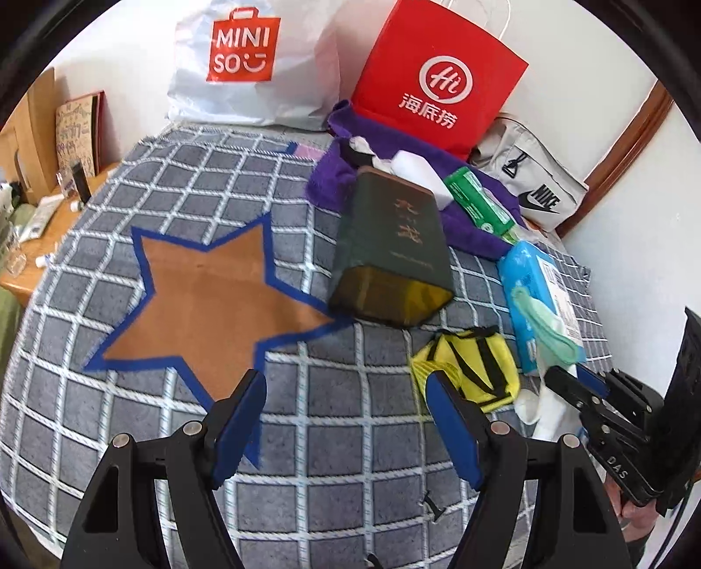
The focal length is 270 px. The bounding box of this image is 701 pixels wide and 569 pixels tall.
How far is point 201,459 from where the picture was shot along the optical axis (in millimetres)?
60

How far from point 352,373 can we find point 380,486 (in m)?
0.082

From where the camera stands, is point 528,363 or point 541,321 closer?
point 541,321

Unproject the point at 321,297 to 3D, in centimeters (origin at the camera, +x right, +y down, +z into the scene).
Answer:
(-1.9, -0.5, 20.4)

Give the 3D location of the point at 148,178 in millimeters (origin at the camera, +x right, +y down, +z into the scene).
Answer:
(-202, -129, 198)

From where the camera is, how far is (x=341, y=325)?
7.84 inches

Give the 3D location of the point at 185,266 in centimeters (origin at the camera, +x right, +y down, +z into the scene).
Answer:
(-12.0, -2.8, 17.5)

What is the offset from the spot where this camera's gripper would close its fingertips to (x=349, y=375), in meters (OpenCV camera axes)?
(0.002, 0.014, 0.048)

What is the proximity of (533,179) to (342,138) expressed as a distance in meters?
0.398

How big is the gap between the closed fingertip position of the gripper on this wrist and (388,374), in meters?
0.071

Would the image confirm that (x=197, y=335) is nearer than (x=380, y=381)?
Yes

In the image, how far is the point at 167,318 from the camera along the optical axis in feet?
0.502

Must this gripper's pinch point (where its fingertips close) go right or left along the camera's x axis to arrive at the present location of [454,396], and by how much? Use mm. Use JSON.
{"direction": "right", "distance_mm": 40}

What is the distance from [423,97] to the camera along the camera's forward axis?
309mm

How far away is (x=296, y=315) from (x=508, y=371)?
0.187 metres

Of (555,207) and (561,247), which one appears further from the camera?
(561,247)

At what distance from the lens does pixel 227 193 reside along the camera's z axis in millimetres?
226

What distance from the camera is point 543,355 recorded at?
0.537 ft

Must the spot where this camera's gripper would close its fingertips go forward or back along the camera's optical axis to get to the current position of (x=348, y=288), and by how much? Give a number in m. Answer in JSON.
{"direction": "forward", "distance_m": 0.046}

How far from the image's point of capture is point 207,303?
169 millimetres

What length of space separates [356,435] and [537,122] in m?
0.708

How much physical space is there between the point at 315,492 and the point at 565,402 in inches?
7.80

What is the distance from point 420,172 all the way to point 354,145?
95mm

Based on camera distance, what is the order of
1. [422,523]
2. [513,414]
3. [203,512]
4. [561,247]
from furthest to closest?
[561,247] > [513,414] > [422,523] > [203,512]

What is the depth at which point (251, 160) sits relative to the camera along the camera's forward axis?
0.852 ft

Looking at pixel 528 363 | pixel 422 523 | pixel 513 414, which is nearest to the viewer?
pixel 422 523

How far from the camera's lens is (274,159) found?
0.898 ft
